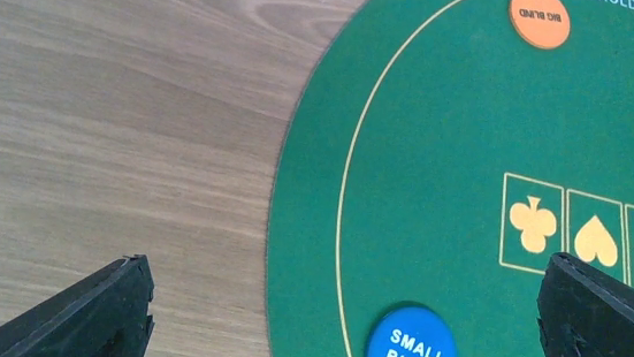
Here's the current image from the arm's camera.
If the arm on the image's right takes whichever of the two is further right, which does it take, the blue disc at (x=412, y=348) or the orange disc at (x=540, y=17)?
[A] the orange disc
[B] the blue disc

[A]

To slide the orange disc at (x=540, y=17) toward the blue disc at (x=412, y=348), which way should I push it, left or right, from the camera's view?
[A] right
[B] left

[B]

